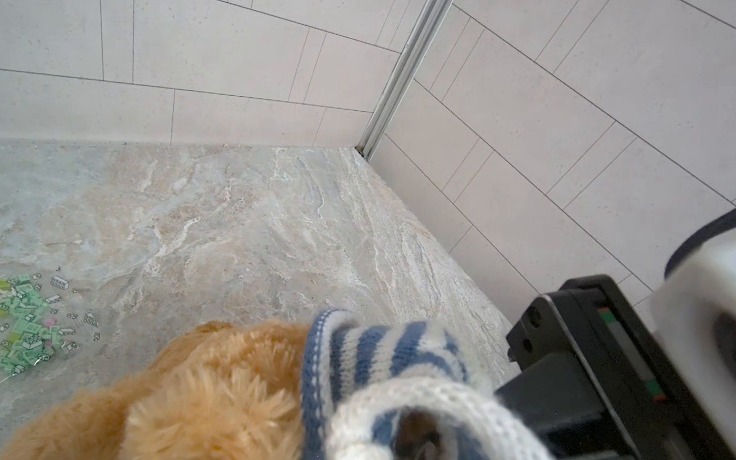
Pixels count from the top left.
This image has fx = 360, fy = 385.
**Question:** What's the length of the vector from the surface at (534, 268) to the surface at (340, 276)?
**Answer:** Roughly 38.8 cm

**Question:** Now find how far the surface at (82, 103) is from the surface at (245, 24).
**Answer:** Roughly 25.6 cm

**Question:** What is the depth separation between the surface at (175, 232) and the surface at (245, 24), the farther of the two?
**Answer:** Roughly 12.4 cm

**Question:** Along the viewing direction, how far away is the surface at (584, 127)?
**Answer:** Roughly 65.1 cm

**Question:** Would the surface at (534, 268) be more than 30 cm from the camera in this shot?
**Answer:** Yes

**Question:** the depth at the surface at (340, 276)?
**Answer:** Roughly 54.0 cm

